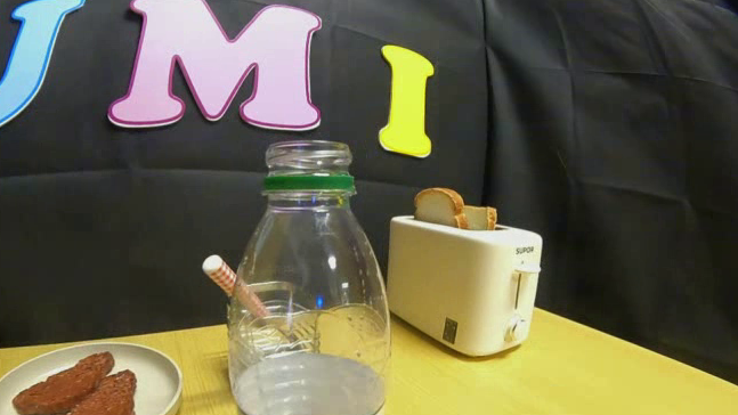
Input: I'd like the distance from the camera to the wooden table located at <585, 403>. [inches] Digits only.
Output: 12
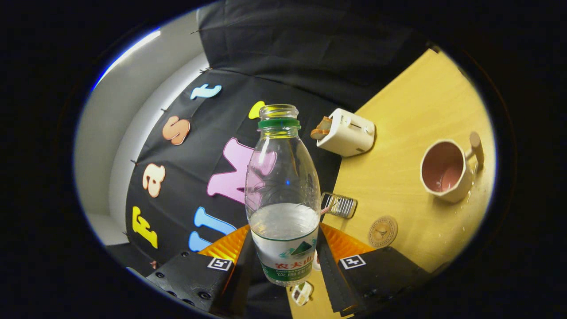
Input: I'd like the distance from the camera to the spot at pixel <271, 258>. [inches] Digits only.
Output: 4
